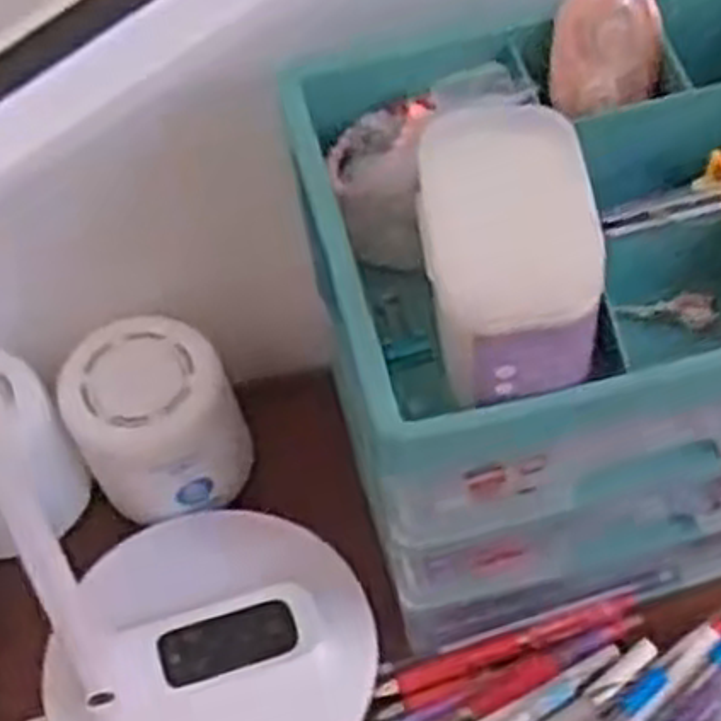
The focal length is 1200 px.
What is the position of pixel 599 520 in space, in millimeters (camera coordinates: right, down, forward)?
(109, 73, 541)

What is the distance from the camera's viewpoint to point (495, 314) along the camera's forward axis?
1.412 ft

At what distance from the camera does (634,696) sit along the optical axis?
572 mm

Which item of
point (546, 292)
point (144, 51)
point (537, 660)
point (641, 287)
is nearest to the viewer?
point (144, 51)

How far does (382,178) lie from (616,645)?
0.871 feet

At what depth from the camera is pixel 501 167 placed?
43.5 cm

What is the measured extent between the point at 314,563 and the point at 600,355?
23.4cm

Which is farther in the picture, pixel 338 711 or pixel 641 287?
pixel 338 711

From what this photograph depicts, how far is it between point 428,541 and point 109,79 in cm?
28.7

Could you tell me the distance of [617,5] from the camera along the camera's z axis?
19.79 inches

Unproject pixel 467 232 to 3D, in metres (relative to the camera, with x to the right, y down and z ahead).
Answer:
(0.038, -0.045, 0.434)

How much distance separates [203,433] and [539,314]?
10.71 inches

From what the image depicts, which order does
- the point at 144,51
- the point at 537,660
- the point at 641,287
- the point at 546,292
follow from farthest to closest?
the point at 537,660 > the point at 641,287 > the point at 546,292 > the point at 144,51

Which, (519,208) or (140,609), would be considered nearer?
(519,208)

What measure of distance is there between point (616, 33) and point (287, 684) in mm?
345

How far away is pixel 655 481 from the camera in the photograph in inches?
20.98

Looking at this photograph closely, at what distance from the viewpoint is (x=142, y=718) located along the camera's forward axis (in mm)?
595

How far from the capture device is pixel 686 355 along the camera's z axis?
1.582 ft

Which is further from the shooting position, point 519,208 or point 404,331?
point 404,331

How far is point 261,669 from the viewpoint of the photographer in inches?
24.00

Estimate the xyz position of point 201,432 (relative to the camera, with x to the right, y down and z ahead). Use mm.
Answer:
(-83, 39, 649)

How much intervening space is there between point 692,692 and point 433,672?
13.4 centimetres

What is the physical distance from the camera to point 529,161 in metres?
0.43
